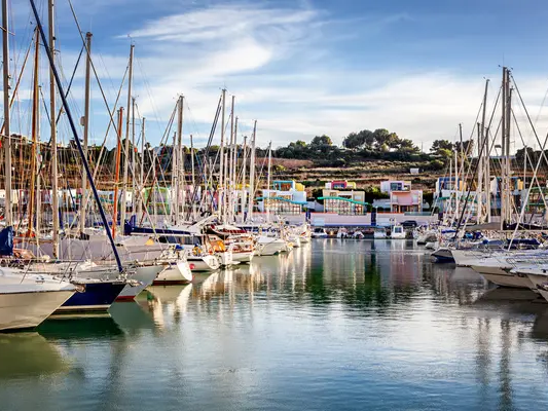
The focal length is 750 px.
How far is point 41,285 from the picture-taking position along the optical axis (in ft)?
71.2

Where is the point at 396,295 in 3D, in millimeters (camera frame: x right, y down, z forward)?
(5832, 4289, 35715)

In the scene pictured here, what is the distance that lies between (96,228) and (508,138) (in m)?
24.2

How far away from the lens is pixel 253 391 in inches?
657

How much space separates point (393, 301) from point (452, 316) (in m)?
5.21

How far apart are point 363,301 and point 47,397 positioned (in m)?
18.9

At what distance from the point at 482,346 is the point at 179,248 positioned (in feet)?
70.9

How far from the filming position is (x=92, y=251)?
109 ft

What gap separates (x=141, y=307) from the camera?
29.4m

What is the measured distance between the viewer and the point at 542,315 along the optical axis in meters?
27.5

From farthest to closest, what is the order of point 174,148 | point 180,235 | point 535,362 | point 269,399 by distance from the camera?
point 174,148
point 180,235
point 535,362
point 269,399

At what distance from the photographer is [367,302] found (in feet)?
107

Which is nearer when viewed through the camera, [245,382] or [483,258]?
[245,382]

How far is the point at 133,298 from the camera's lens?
102 feet

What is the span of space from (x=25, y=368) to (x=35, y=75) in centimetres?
1324

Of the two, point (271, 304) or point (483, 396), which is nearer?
point (483, 396)

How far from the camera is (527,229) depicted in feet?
140

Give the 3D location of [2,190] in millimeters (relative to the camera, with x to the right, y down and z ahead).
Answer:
(-23456, -1287, 64958)

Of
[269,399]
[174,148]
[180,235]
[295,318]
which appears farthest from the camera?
[174,148]

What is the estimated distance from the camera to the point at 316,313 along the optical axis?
94.8 ft

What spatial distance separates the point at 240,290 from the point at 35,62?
580 inches

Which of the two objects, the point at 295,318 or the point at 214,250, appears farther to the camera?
the point at 214,250

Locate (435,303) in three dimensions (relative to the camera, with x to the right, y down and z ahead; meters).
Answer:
(6.95, 4.23, 32.27)
